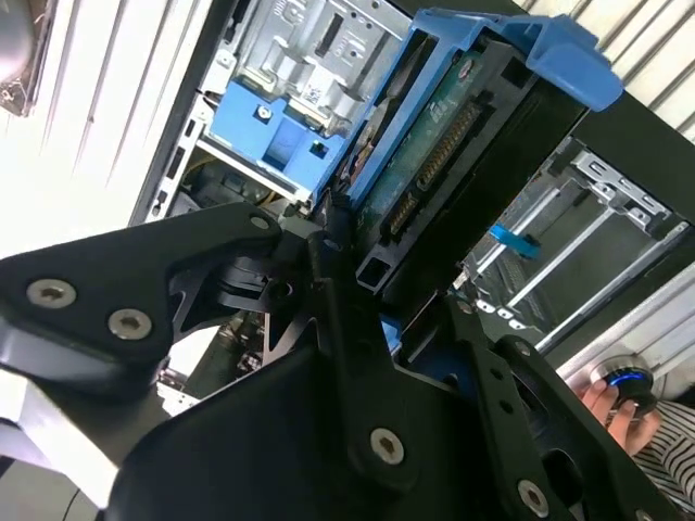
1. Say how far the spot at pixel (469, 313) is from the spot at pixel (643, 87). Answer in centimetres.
41.9 centimetres
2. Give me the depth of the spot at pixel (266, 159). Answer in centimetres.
29.6 centimetres
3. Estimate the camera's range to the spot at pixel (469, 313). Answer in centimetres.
12.2 centimetres
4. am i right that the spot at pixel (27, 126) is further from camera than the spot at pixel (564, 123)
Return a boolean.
true
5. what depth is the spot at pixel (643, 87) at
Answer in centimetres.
40.7 centimetres
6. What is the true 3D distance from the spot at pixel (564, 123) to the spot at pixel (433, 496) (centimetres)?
8.6 centimetres
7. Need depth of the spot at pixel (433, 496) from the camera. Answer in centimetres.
6.5 centimetres
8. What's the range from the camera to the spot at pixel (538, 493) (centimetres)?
6.8 centimetres
